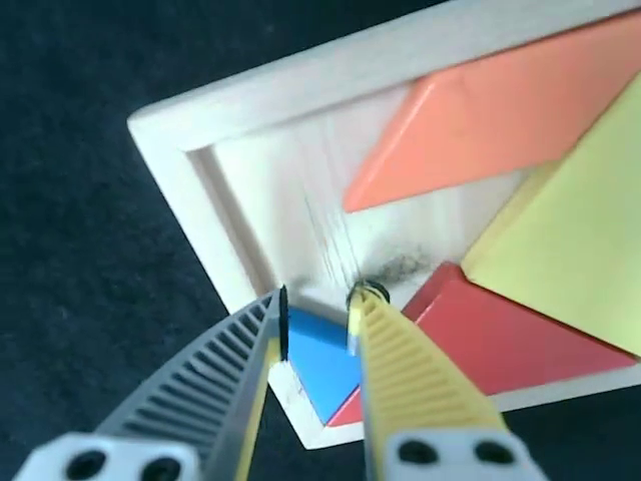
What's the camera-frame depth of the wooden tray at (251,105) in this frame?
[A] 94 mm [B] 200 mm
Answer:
A
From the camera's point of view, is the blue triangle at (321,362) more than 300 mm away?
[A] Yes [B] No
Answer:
B
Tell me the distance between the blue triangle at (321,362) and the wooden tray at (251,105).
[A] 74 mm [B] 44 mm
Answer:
A
